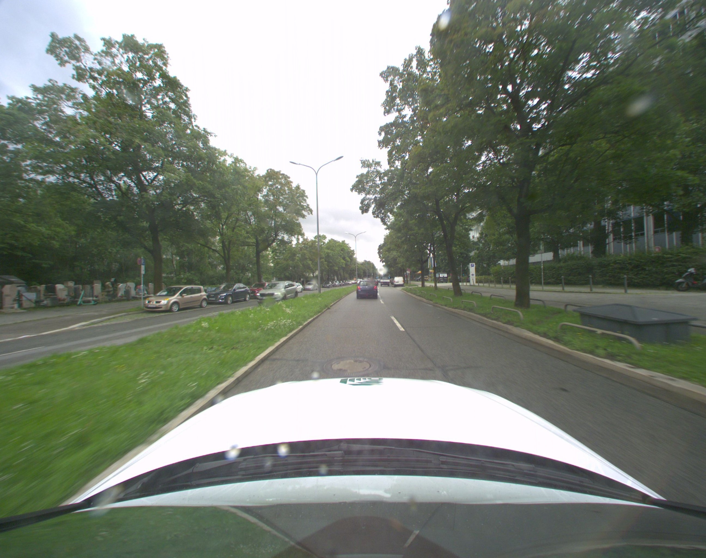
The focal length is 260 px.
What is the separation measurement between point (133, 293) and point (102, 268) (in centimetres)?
1265

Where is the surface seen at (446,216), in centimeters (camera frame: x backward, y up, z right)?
(-1832, 416, 613)

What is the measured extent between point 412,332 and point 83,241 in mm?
34339

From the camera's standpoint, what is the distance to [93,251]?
30.7 meters

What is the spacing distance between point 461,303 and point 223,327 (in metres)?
10.3

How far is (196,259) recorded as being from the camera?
1482 inches

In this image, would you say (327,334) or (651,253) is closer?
(327,334)

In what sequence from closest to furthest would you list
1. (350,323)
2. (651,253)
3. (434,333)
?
1. (434,333)
2. (350,323)
3. (651,253)

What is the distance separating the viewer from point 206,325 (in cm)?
697

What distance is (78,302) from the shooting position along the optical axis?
60.7ft

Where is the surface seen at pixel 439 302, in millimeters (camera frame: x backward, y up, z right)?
(-15247, -1441, 4702)

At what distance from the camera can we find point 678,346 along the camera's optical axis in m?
4.56

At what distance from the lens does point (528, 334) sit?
6692 millimetres

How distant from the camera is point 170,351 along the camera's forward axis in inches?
199

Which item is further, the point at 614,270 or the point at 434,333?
the point at 614,270

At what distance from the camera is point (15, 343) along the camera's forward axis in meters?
4.90

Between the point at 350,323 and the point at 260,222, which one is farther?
the point at 260,222

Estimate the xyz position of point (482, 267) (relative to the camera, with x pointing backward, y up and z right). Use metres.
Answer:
(-46.88, 1.78, 22.09)

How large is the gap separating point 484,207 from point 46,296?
2893 centimetres

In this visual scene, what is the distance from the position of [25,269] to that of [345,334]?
33.3 m

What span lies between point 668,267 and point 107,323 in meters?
28.4

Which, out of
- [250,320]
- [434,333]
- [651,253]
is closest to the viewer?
[434,333]

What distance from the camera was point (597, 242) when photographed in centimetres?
2213
